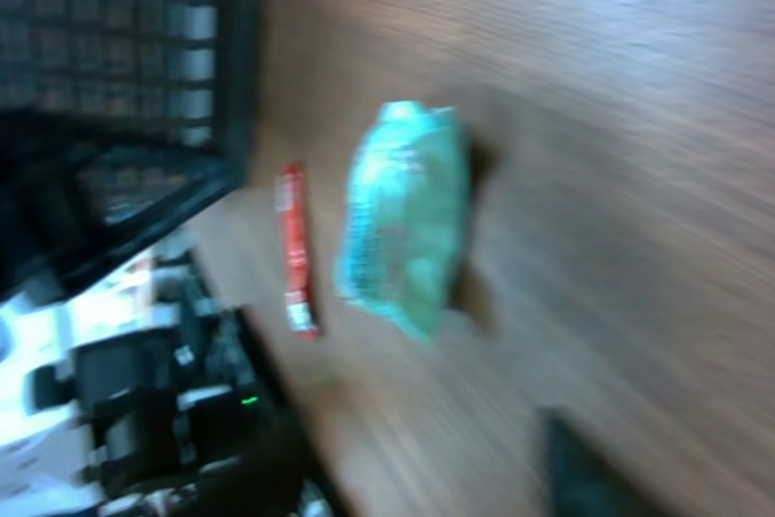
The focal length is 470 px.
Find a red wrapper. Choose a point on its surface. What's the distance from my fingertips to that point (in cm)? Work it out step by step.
Where the fingertips would meet: pixel (422, 428), depth ~ 9.5 cm
Red wrapper: pixel (292, 214), depth ~ 40.0 cm
Ahead = object depth - fingertip depth = 40.0 - 9.5 = 30.5 cm
Right of the fingertips ~ -11.3 cm
Down from the fingertips ~ -7.1 cm
Total distance = sqrt(ahead**2 + right**2 + down**2) = sqrt(30.5**2 + (-11.3)**2 + (-7.1)**2) = 33.3 cm
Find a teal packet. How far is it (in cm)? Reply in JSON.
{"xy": [396, 264], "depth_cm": 23.7}
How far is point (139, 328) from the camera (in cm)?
232.5
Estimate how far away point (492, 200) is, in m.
0.228
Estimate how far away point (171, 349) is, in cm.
240.1
